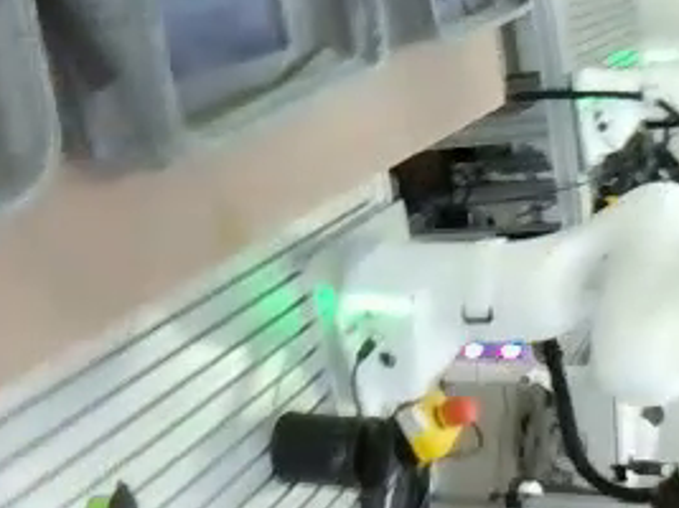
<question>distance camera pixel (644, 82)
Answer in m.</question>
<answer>1.949 metres.</answer>
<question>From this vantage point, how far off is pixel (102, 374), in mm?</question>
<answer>It's 725 millimetres away.</answer>
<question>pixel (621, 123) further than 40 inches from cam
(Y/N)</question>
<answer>Y</answer>
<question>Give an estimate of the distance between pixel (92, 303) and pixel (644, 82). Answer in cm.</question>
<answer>My estimate is 169.6 centimetres.</answer>
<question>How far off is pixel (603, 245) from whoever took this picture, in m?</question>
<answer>0.925 metres or so.</answer>
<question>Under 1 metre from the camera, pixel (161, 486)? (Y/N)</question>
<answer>Y</answer>
